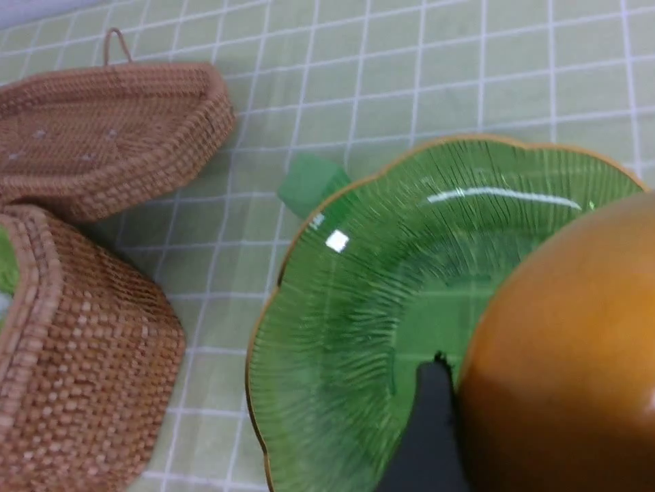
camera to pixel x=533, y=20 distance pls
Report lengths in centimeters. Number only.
44.6

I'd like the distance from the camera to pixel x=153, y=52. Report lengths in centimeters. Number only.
62.2

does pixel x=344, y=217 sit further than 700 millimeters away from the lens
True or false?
False

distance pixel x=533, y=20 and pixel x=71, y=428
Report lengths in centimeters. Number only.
40.3

